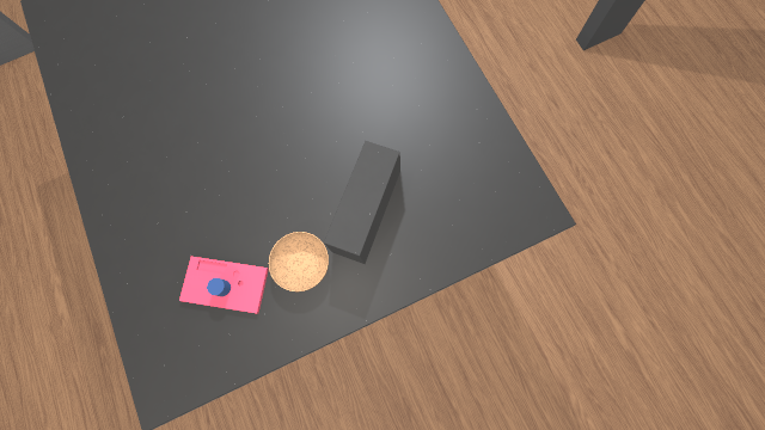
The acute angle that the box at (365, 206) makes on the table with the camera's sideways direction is 70 deg.
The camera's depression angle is 75 deg.
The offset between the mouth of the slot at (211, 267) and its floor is 0.7 centimetres.
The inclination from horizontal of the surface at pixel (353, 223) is 0 deg.
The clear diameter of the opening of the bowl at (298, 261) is 13.9 centimetres.
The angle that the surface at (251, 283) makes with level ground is 0 deg.
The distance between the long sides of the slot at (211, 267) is 2.5 centimetres.
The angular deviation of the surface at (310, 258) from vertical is 89 deg.
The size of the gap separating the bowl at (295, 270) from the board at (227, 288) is 2.3 centimetres.
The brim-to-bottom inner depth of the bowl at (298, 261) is 4.3 centimetres.
